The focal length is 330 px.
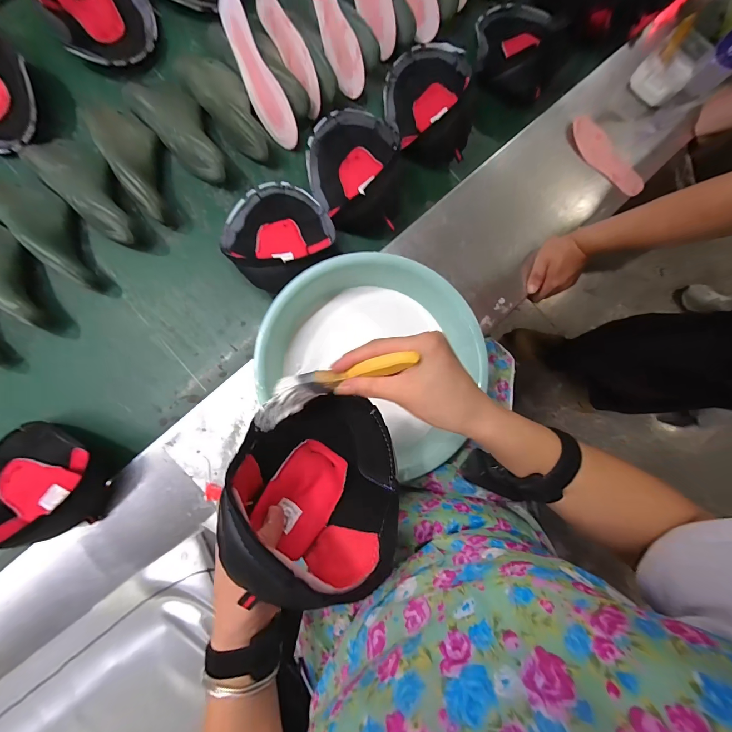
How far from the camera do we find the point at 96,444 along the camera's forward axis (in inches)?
18.66

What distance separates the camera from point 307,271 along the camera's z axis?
441 millimetres

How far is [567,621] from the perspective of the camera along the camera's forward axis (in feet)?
0.619

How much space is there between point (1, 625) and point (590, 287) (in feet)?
5.944

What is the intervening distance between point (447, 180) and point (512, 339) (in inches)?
33.34

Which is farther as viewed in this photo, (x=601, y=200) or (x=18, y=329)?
(x=601, y=200)

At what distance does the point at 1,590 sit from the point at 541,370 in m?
1.495

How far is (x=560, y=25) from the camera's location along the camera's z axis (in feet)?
2.008

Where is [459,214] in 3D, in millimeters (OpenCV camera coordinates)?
(171, -278, 602)

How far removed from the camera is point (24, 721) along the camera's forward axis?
1.468ft

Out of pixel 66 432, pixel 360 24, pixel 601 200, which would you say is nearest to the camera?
pixel 66 432

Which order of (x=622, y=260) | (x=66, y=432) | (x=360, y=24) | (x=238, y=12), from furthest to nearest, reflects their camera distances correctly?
(x=622, y=260) → (x=360, y=24) → (x=238, y=12) → (x=66, y=432)

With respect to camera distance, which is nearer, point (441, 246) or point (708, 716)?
point (708, 716)

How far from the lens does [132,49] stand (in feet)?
1.954

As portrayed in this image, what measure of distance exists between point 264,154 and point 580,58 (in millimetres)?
689

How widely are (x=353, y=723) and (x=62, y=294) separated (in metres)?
0.691

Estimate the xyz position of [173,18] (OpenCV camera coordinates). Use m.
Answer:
(-0.355, -0.643, 0.606)

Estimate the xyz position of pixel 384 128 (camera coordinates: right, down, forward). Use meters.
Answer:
(0.031, -0.392, 0.541)

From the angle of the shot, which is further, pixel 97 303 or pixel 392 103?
pixel 392 103

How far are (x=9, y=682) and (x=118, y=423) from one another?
1.205 feet

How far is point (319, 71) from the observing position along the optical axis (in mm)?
564

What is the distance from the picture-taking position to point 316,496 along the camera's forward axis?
0.311 metres

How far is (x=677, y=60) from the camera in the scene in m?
0.582
